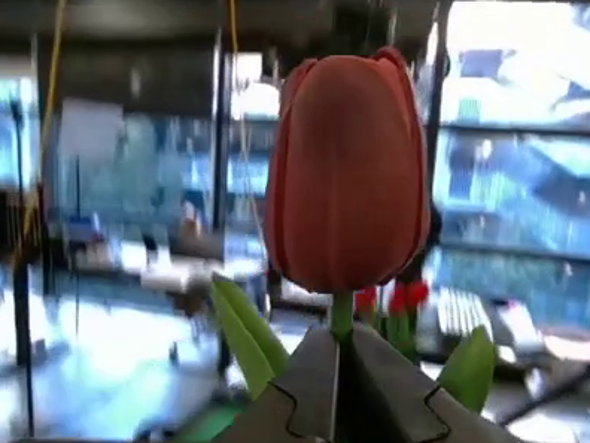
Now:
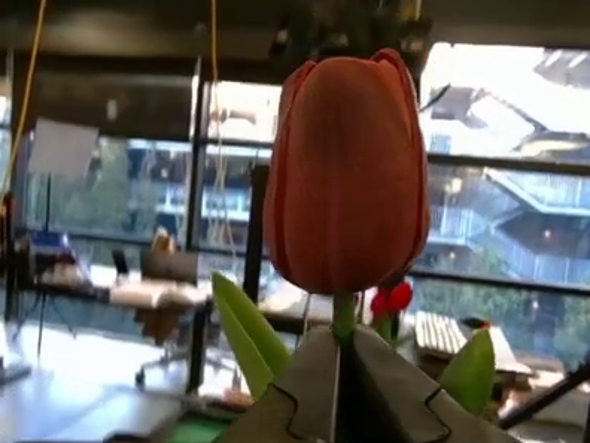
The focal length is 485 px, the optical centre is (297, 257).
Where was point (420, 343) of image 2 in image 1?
[443, 327]
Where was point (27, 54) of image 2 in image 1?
[50, 36]
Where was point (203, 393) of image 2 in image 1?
[231, 374]
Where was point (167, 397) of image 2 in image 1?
[200, 375]
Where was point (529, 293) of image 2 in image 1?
[562, 260]
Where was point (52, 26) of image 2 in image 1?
[74, 6]
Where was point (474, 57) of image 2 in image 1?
[503, 14]
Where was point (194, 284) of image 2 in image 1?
[221, 261]
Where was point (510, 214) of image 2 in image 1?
[543, 178]
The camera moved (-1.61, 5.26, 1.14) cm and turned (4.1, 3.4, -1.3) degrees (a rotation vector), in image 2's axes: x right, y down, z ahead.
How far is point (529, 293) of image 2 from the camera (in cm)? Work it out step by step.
Match in image 1: (562, 260)
Lens distortion: small
With the camera's turn undone = (562, 260) rotated by (-4.1, -3.4, 1.3) degrees = (526, 300)
Disparity in y = 300 − 293 = 7 px, too small to triangulate
Depth by eye ≈ 348.7 cm
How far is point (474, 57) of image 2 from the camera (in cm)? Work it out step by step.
Match in image 1: (503, 14)
Lens distortion: small
With the camera's turn undone = (503, 14) rotated by (-4.1, -3.4, 1.3) degrees = (469, 65)
Disparity in y = 65 − 57 = 8 px, too small to triangulate
Depth by eye ≈ 325.5 cm
